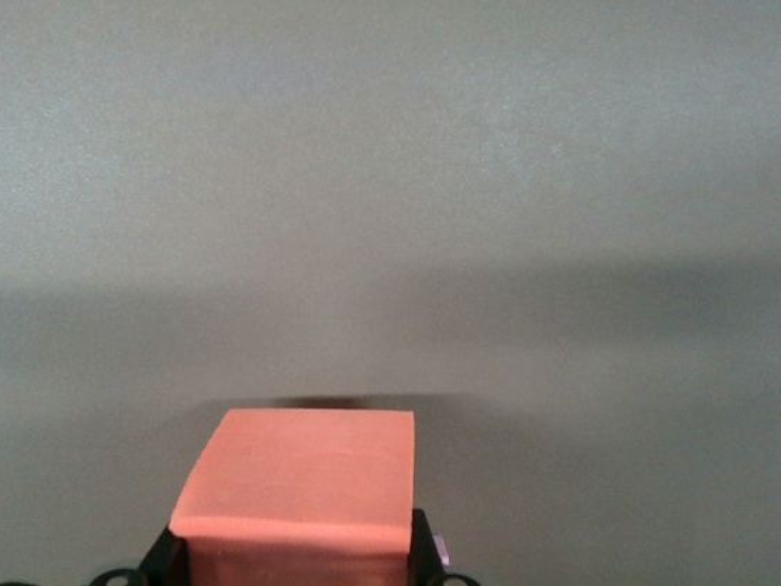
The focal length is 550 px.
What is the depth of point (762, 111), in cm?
19.1
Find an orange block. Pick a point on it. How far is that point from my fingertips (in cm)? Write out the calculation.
Where the fingertips would meet: pixel (300, 550), depth ≈ 16.4 cm
Orange block: pixel (291, 514), depth ≈ 13.4 cm
Forward = object depth − fingertip depth = 13.4 − 16.4 = -3.0 cm
Right of the fingertips ≈ 0.0 cm
Down from the fingertips ≈ -2.0 cm
Straight-line distance = √(forward² + right² + down²) = √((-3.0)² + 0.0² + (-2.0)²) = 3.6 cm
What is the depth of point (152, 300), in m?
0.203
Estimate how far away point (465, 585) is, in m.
0.114
